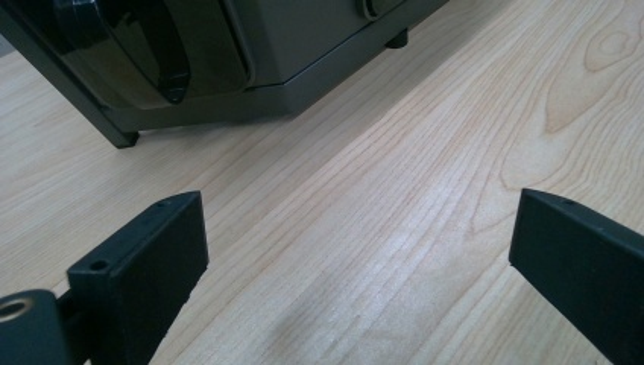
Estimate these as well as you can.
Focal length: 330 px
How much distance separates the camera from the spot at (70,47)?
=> 11.9cm
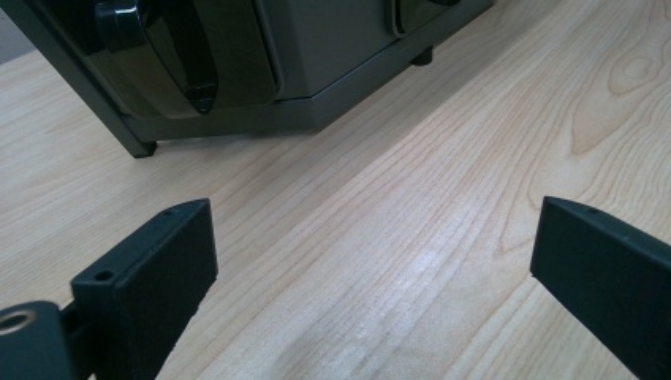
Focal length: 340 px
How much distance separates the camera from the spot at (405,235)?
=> 12.4cm
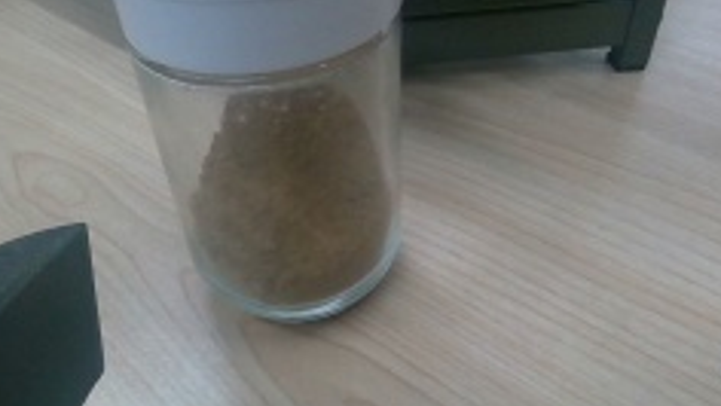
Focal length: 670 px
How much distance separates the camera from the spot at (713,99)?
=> 24.1cm
